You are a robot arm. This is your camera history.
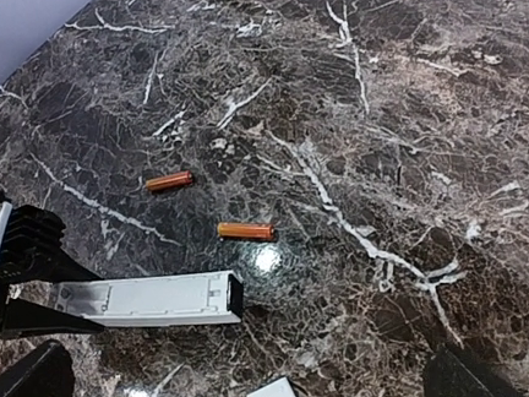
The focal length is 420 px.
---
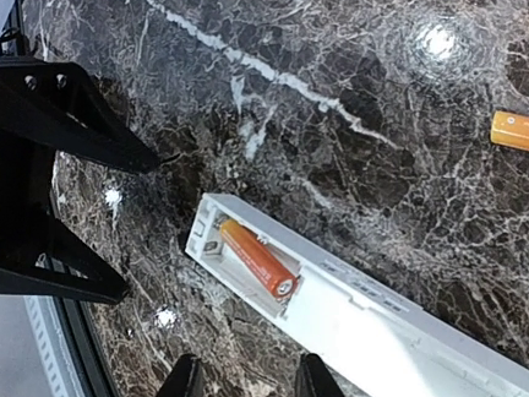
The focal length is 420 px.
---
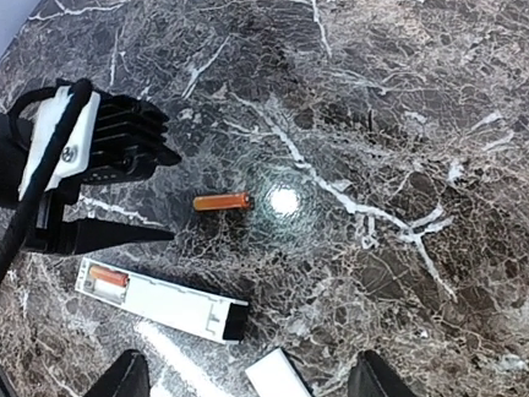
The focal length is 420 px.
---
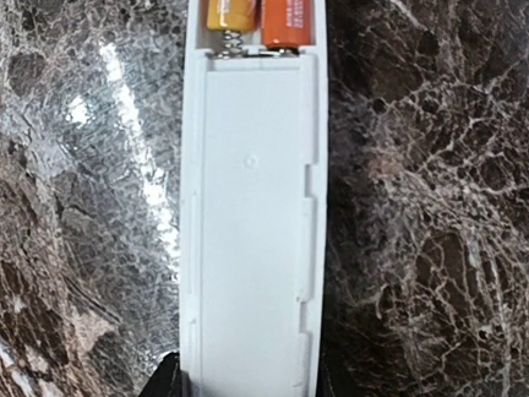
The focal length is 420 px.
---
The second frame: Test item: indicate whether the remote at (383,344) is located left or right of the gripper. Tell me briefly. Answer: Right, as far as I can tell.
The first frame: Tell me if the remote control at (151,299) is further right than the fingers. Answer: No
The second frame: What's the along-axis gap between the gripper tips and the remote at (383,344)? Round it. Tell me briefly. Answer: Close to 2 centimeters.
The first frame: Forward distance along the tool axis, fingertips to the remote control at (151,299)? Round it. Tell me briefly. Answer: Approximately 13 centimeters.
